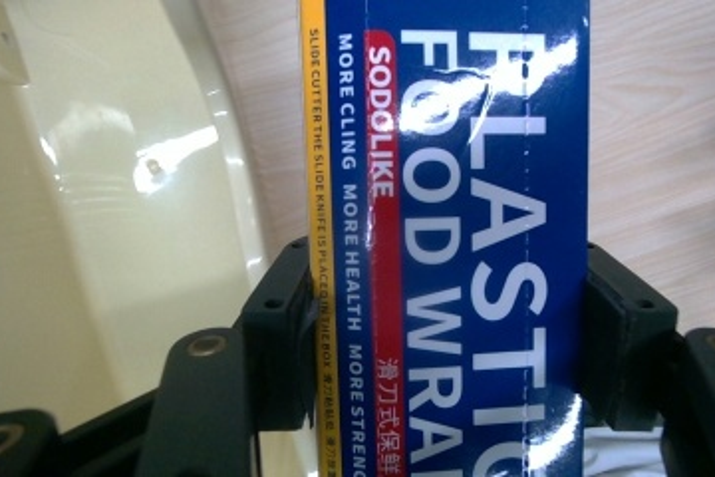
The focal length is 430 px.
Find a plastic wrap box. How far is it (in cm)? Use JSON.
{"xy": [445, 239], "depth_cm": 8.2}
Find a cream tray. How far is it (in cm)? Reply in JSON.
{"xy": [124, 221], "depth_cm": 31.0}
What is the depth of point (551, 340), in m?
0.085
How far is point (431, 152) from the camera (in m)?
0.080
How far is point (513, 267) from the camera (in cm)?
8.3
